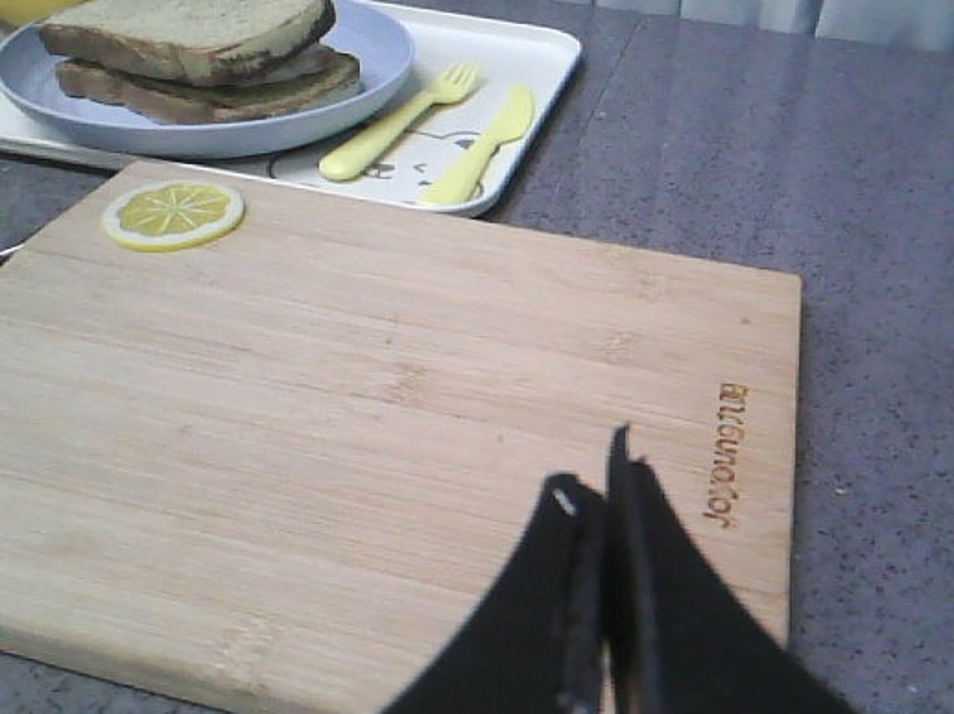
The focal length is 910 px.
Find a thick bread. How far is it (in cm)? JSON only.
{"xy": [203, 24], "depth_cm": 48.6}
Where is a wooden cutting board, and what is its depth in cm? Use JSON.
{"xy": [285, 432], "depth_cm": 31.2}
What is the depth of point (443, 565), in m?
0.27
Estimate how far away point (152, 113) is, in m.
0.48
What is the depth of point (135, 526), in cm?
27.7
